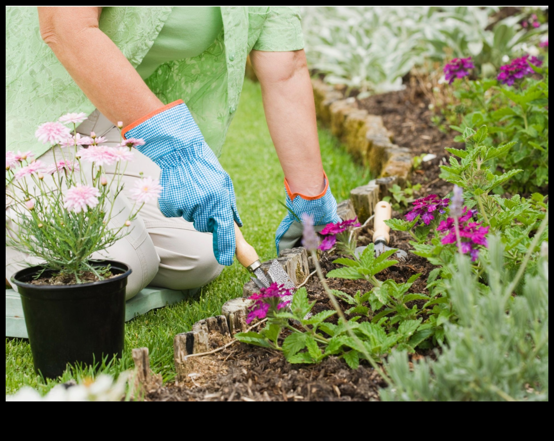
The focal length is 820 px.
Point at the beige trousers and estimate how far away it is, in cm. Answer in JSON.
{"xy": [147, 236], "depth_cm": 122.3}
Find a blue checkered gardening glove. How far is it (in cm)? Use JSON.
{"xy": [189, 175], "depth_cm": 106.7}
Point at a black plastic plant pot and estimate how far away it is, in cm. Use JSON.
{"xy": [73, 319], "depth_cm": 98.2}
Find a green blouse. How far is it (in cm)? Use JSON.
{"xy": [134, 40], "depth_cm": 116.5}
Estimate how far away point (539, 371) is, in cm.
82.6
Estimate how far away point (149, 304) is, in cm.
123.9
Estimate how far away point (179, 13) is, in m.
1.20
